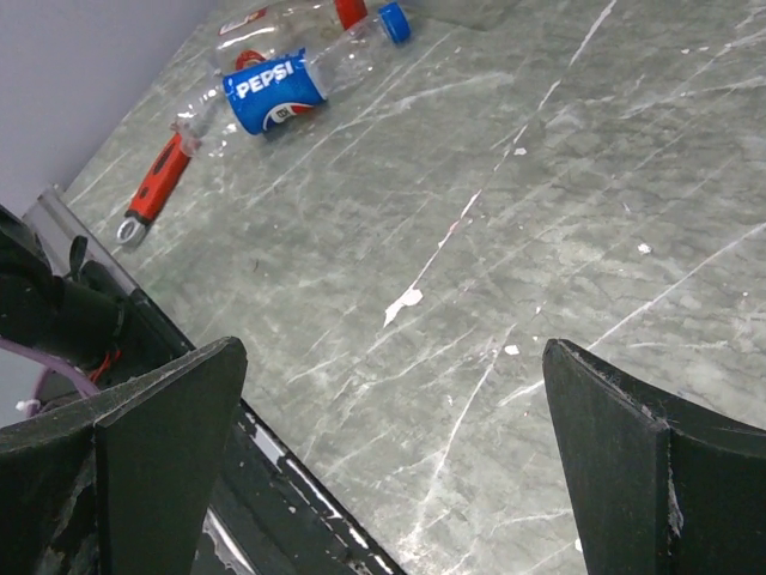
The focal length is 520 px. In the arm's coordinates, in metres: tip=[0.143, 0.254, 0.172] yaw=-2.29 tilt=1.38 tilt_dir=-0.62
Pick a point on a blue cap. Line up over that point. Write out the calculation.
Blue cap: at (395, 26)
Where the gripper would land: (538, 446)
Error right in the image ≈ -0.079 m
Error up in the image ≈ 0.352 m
Image right, in the arm's axes = (cos(yaw), sin(yaw)) = (cos(-2.29), sin(-2.29)) = (-0.659, -0.752)
Image up, in the arm's axes = (-sin(yaw), cos(yaw)) = (0.752, -0.659)
Move = error right × image right + error up × image up = -0.079 × (-0.659, -0.752) + 0.352 × (0.752, -0.659) = (0.317, -0.173) m
Target = tip + move = (0.143, 0.254) + (0.317, -0.173) = (0.460, 0.081) m
Length of the move = √(0.317² + (-0.173)²) = 0.361 m
Lined up already (within 0.02 m)? 0.361 ≥ 0.02, so no
